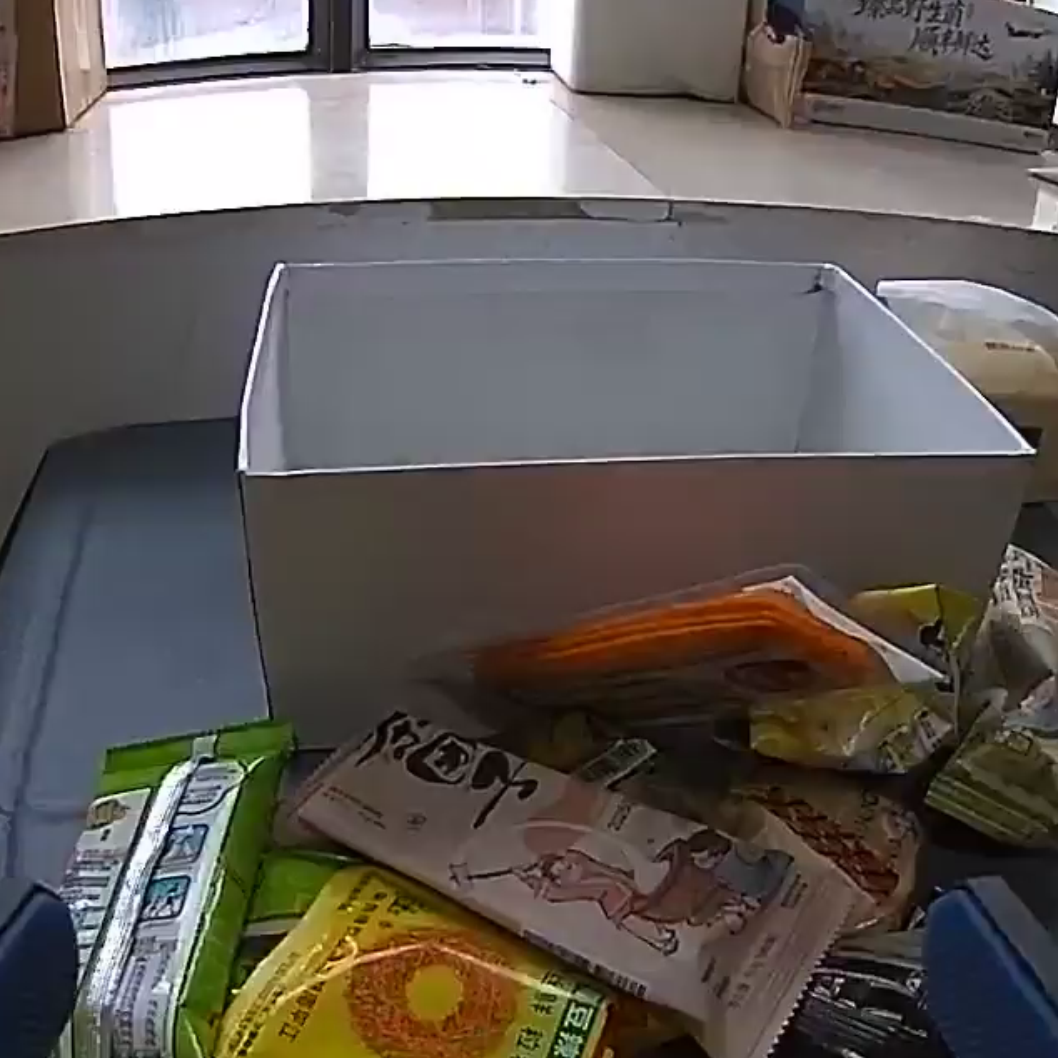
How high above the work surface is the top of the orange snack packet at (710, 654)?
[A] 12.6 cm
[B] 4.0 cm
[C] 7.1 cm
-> A
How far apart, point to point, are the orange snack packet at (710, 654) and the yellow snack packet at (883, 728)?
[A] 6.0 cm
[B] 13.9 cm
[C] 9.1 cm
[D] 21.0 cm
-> C
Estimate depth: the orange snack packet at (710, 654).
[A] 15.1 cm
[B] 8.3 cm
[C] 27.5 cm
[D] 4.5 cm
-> C
